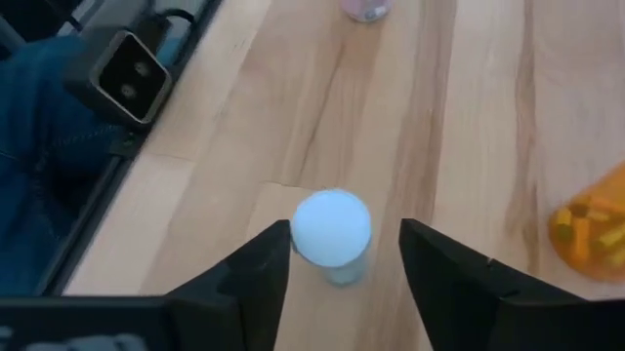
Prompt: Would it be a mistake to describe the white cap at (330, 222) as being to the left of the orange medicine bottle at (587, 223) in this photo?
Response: No

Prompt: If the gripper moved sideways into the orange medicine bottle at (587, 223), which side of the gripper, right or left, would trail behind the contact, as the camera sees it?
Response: Left

